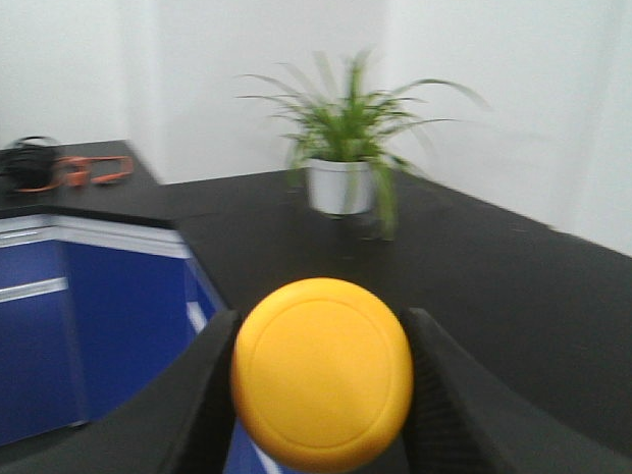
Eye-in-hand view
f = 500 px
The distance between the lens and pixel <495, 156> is 1235 millimeters.
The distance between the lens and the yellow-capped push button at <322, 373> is 88 millimeters.
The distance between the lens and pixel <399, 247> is 967 millimeters.
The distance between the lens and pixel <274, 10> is 1386 millimeters.
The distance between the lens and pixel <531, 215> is 1171 millimeters.
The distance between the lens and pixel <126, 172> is 1461 millimeters.
